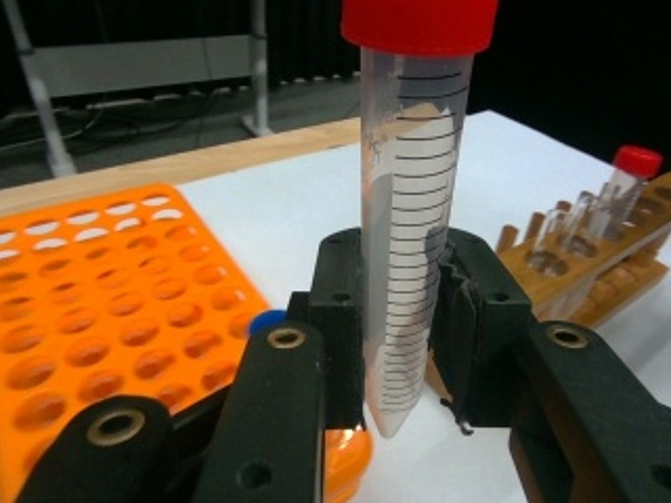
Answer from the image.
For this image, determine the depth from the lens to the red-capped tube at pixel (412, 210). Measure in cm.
I'd estimate 6.9 centimetres.
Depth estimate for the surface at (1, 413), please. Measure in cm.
I'd say 18.4 centimetres.
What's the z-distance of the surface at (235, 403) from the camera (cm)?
About 5.9 centimetres from the camera.
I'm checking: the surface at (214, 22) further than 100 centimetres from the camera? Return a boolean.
True
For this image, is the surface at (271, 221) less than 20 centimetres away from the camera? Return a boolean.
False
